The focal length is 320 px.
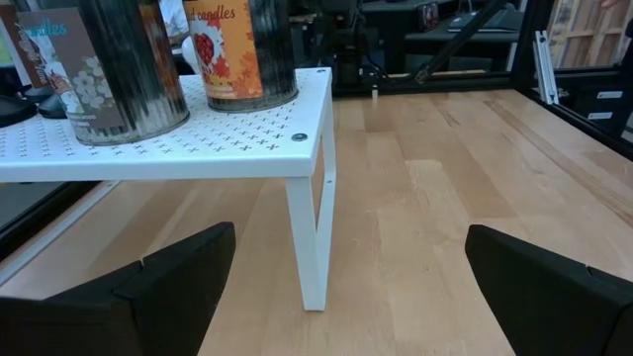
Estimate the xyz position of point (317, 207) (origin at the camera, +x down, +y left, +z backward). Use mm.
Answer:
(30, 1, -365)

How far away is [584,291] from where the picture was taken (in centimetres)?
6.4

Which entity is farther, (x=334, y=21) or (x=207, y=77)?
(x=334, y=21)

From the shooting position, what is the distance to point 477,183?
0.386 m

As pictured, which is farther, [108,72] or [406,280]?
[406,280]

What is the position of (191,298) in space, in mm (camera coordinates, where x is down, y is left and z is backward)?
(29, 32, -80)

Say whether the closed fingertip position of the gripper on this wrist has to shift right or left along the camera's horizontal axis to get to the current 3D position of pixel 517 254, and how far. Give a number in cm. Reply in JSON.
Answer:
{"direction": "right", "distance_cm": 4.1}

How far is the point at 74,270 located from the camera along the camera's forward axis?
0.991 ft

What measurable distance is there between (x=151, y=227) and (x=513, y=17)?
112.0cm

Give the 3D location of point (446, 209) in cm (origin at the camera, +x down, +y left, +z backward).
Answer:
(3.0, -13.8, -34.7)

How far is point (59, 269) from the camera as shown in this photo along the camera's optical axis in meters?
0.305

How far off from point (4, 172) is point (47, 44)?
0.279ft

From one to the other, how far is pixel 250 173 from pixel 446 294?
0.184m

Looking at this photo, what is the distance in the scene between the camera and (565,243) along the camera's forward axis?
29.1cm

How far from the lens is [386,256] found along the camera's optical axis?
0.965 ft

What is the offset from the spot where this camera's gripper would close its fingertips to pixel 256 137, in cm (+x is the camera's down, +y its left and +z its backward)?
(-4.6, 4.9, -9.1)

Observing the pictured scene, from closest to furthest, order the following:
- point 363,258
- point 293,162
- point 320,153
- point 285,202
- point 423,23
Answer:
point 293,162, point 363,258, point 285,202, point 320,153, point 423,23

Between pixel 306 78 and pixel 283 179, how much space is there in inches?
5.71

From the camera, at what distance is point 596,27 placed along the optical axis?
2.588m

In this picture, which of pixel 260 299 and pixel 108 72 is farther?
pixel 260 299

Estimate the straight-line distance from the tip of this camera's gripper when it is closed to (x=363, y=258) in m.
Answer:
0.194

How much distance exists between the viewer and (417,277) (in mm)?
270

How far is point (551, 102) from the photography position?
0.593 m

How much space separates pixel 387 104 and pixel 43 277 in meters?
0.585

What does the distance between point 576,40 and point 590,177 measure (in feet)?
10.299

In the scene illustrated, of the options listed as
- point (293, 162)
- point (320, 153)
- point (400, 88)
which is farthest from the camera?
point (400, 88)

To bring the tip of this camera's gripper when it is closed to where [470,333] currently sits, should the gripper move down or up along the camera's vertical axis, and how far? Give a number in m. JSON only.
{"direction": "down", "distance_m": 0.089}
